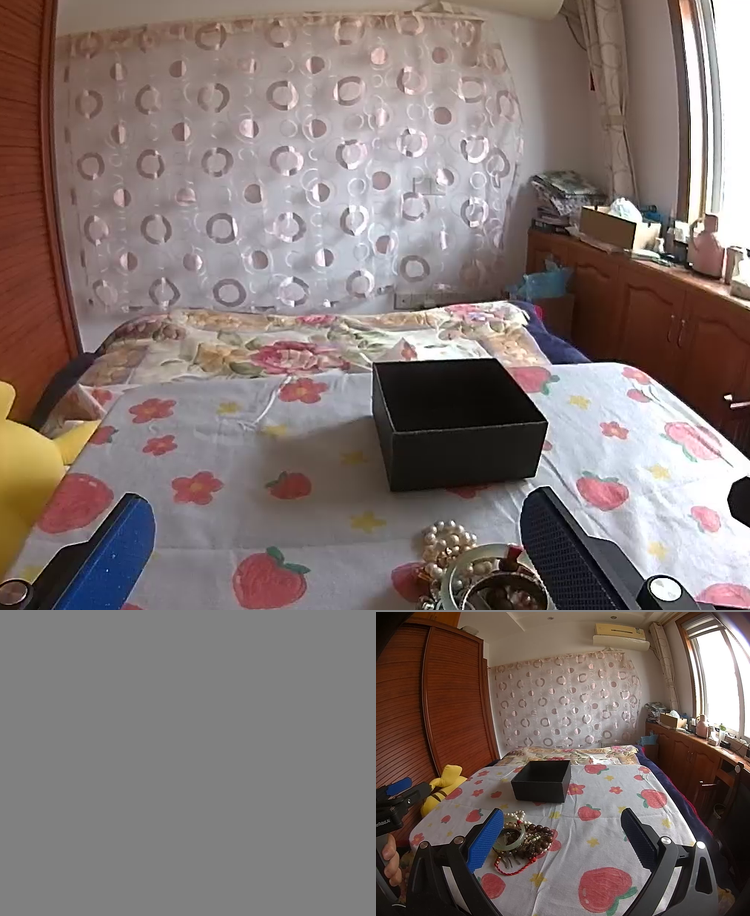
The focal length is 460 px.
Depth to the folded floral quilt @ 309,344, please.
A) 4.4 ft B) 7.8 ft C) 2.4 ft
A
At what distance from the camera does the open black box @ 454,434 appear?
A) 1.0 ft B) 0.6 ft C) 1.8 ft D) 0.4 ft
A
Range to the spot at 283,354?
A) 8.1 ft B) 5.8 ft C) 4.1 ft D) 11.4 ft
C
